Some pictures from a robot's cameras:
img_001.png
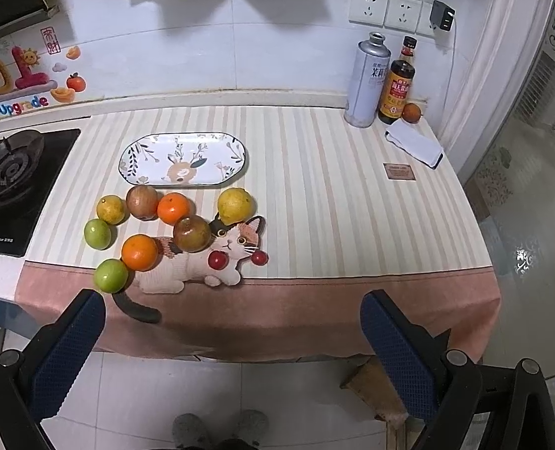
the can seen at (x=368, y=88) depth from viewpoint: 25.5 inches
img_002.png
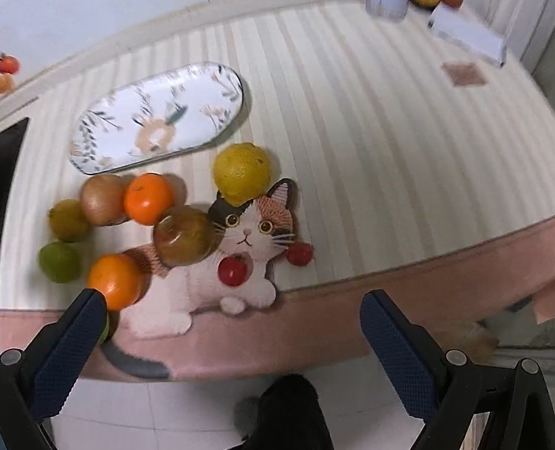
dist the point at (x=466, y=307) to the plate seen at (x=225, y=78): 16.7 inches
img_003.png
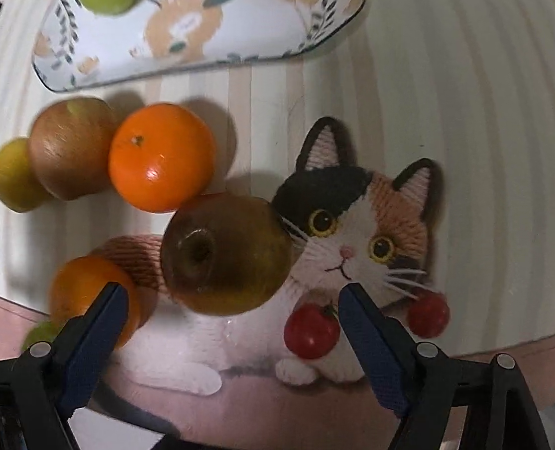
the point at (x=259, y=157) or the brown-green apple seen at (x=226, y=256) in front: the brown-green apple seen at (x=226, y=256)
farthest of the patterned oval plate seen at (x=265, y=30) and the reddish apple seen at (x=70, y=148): the patterned oval plate
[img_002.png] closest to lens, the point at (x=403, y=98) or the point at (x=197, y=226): the point at (x=197, y=226)
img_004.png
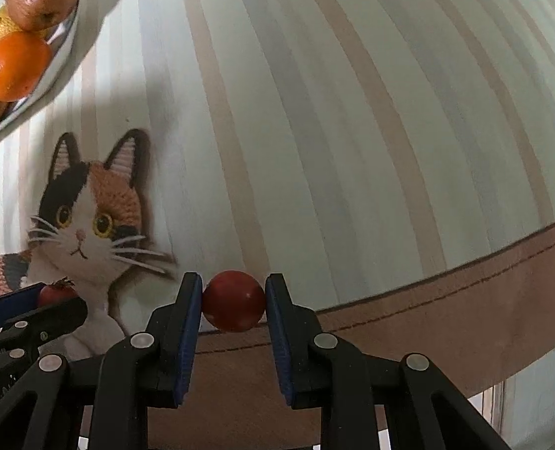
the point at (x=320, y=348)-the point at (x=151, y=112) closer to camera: the point at (x=320, y=348)
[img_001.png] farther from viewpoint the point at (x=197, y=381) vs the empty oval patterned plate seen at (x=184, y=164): the point at (x=197, y=381)
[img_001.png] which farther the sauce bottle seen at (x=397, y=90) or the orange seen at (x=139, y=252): the sauce bottle
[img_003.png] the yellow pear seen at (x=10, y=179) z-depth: 6.0 inches
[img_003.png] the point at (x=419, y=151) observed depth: 6.8 inches
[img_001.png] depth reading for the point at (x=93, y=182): 23.5 inches
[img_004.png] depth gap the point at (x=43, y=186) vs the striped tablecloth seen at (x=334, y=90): 1.1 inches
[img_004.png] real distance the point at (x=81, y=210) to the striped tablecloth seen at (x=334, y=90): 6.8 inches
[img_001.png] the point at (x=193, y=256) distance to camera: 20.7 inches
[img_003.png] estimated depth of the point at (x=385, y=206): 6.9 inches
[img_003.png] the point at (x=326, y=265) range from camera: 7.0 inches
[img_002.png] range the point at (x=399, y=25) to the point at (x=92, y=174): 22.0 inches
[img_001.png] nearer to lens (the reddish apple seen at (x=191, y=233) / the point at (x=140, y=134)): the reddish apple seen at (x=191, y=233)
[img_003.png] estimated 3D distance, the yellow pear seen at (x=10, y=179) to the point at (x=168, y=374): 7.0 inches
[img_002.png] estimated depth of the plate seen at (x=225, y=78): 15.5 inches
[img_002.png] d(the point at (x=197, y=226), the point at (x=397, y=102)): 12.2 inches
